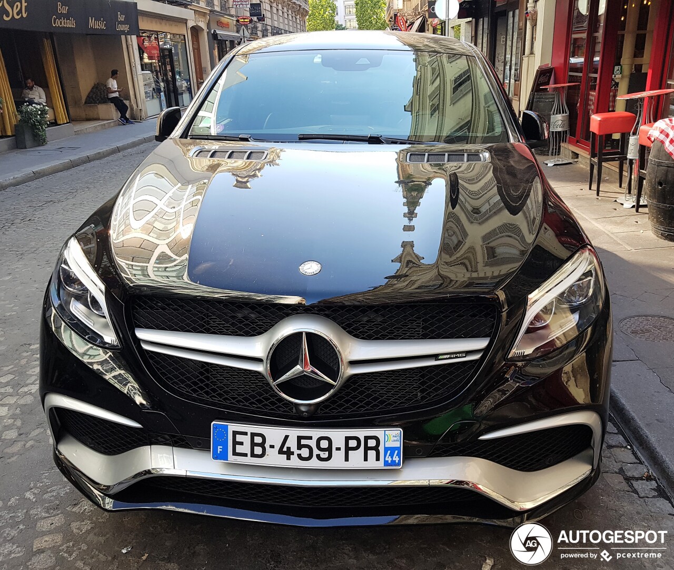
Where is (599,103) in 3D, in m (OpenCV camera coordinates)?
(3.79, -2.62, 9.05)

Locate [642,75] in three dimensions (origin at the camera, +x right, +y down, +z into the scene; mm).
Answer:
(3998, -2744, 8203)

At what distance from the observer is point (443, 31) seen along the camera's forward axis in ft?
85.1

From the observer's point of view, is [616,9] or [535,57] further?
[535,57]

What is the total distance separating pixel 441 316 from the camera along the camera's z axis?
1750mm

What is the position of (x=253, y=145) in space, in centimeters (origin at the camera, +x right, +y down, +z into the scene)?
(-38, -63, 286)

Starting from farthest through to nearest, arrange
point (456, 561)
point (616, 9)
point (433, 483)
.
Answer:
1. point (616, 9)
2. point (456, 561)
3. point (433, 483)

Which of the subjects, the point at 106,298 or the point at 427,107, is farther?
the point at 427,107

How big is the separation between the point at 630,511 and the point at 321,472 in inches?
50.2

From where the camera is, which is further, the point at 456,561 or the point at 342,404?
the point at 456,561

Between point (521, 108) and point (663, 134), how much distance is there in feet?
33.0

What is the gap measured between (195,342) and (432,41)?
2.59m

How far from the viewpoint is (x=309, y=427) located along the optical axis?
1.73 metres

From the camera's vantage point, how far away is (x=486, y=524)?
1.80 m

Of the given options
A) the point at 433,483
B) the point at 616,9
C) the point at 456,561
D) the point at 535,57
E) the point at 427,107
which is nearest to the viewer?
the point at 433,483

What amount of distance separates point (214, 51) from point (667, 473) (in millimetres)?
35791

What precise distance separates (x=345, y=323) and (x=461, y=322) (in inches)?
12.8

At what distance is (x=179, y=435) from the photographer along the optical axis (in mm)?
1784

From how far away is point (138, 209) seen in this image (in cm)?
224

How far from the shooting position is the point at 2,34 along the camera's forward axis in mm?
16781

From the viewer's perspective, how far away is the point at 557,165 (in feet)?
31.1

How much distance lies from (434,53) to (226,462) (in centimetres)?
253

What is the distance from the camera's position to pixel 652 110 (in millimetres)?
6797
